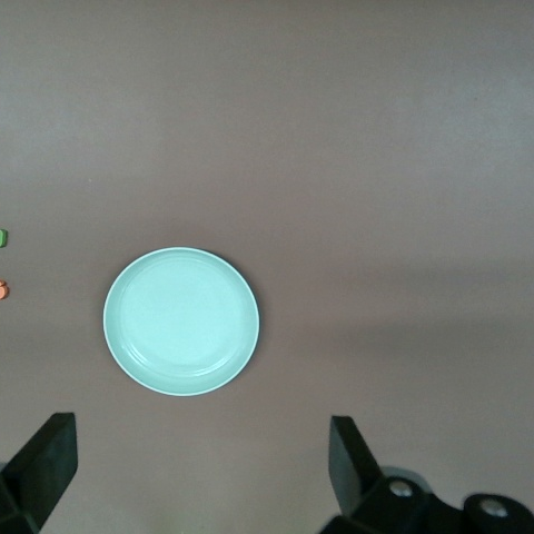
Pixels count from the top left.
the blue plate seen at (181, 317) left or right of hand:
Left
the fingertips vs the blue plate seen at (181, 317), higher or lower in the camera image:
Lower
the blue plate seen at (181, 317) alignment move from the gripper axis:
0.056 meters left; 0.052 meters down
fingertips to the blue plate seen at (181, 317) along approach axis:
0.403 meters
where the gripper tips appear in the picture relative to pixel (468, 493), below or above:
Above
